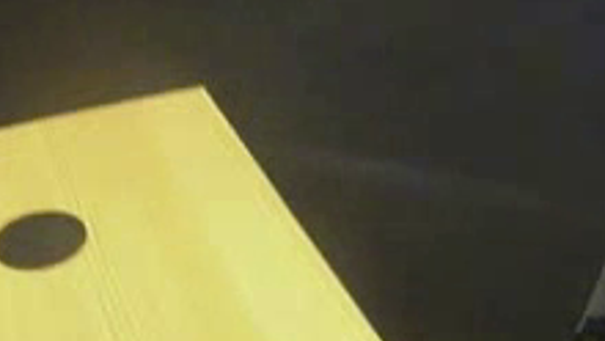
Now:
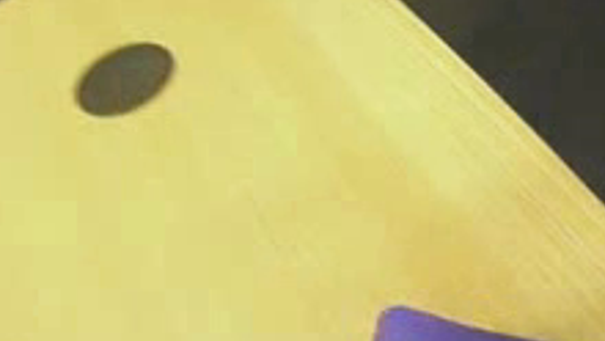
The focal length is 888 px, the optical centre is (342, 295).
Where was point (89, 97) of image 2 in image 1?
[4, 248]
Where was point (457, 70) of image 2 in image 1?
[330, 284]
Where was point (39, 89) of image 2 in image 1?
out of view
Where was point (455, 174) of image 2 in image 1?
out of view
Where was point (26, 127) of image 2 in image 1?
out of view
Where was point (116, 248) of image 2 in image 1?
out of view
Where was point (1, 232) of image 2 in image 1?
out of view
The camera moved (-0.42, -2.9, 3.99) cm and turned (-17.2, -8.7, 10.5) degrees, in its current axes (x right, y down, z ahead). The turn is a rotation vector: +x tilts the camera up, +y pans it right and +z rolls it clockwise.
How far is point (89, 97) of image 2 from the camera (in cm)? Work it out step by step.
In image 1: (4, 248)
Lens distortion: too large to triangulate
Depth by eye ~ 42.8 cm
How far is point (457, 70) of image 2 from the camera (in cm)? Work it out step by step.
In image 1: (330, 284)
Lens distortion: too large to triangulate
Depth by eye ~ 39.2 cm
